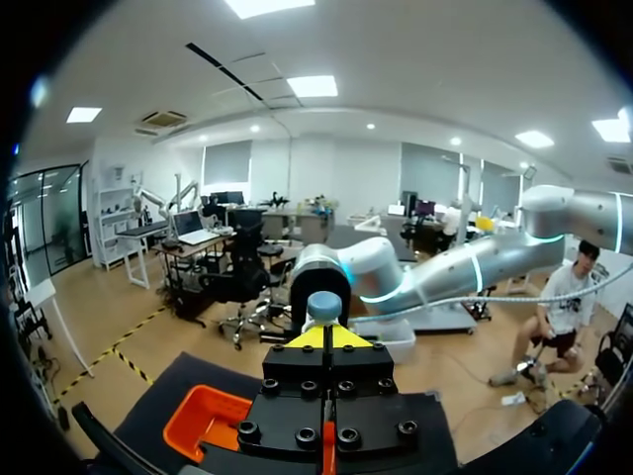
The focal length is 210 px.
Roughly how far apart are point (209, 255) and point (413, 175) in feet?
15.036

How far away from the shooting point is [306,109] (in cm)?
289.2

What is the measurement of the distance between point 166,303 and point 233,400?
2.283 metres

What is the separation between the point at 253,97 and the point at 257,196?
2.864 metres

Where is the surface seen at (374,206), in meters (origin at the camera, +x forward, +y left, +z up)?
(4.749, -1.112, 0.962)

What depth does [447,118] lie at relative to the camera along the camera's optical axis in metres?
2.525

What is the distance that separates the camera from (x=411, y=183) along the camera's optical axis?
4.603 m

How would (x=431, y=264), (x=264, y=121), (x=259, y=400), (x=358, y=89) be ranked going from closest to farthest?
(x=259, y=400)
(x=431, y=264)
(x=358, y=89)
(x=264, y=121)

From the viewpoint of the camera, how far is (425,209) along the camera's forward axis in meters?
4.450

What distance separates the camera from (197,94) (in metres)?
1.902

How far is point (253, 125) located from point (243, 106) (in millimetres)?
752

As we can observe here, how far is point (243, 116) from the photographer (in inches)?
117.26

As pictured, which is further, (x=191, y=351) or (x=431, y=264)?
(x=191, y=351)

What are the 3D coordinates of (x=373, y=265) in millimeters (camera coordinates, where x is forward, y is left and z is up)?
(360, -82, -32)

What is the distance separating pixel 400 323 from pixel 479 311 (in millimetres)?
1265

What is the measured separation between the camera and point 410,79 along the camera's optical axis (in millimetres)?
1707

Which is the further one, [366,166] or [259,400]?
[366,166]

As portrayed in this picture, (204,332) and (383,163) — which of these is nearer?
(204,332)

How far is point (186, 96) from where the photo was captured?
1.852 m

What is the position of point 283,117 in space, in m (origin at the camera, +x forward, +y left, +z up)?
(3.134, 0.762, 2.298)

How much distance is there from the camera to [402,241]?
1.943 metres

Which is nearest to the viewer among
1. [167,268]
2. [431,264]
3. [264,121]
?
[431,264]

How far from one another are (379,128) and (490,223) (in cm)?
278.9
